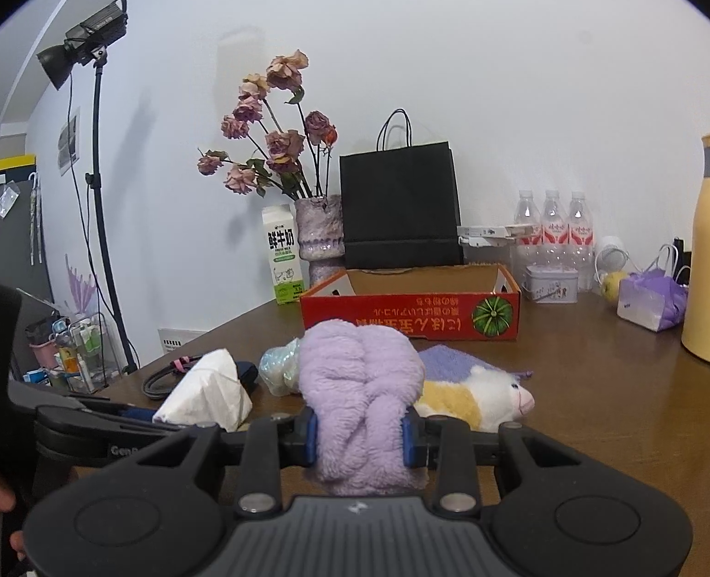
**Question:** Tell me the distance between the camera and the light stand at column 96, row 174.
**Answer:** 740 mm

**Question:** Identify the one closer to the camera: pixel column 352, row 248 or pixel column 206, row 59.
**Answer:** pixel column 352, row 248

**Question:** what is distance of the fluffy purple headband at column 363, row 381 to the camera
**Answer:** 125 mm

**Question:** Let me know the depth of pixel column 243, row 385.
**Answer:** 366 mm

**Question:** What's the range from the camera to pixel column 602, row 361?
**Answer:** 345 mm

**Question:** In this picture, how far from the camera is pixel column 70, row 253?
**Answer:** 1633 mm

